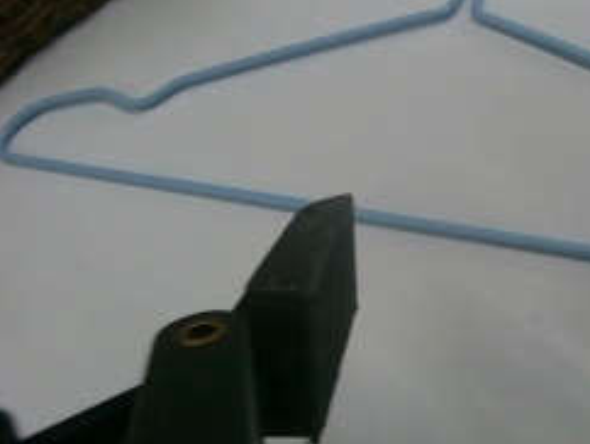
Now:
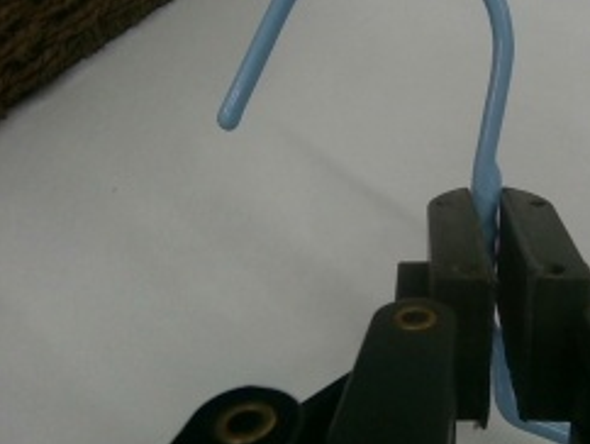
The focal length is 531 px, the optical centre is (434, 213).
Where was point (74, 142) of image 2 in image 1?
[102, 56]
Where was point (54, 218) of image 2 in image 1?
[84, 109]
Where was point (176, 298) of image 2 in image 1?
[173, 156]
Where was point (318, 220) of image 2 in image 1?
[289, 91]
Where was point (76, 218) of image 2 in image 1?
[101, 107]
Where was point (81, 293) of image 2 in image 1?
[101, 159]
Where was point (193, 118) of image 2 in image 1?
[195, 29]
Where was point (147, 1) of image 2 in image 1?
out of view
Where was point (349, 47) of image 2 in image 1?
out of view
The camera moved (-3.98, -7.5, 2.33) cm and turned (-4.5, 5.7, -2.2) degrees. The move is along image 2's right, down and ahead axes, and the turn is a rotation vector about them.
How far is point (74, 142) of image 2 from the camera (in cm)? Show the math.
In image 1: (102, 56)
Lens distortion: small
With the camera's turn undone = (102, 56) rotated by (4.5, -5.7, 2.2) degrees = (20, -19)
Disparity in y = -19 − 142 = -161 px
Pixels from centre = -19 − 213 = -232 px
Depth = (focal length × move down − pixels from centre × move ahead) ÷ disparity = (531 × (-7.5) − (-232) × 2.33) ÷ (-161) = (-3982.5 − (-540.56)) ÷ (-161) = -3441.94 ÷ (-161) = 21.4 cm
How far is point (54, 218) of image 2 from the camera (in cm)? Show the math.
In image 1: (84, 109)
Lens distortion: small
With the camera's turn undone = (84, 109) rotated by (4.5, -5.7, 2.2) degrees = (0, 39)
Disparity in y = 39 − 218 = -179 px
Pixels from centre = 39 − 213 = -174 px
Depth = (focal length × move down − pixels from centre × move ahead) ÷ disparity = (531 × (-7.5) − (-174) × 2.33) ÷ (-179) = (-3982.5 − (-405.42)) ÷ (-179) = -3577.08 ÷ (-179) = 20.0 cm
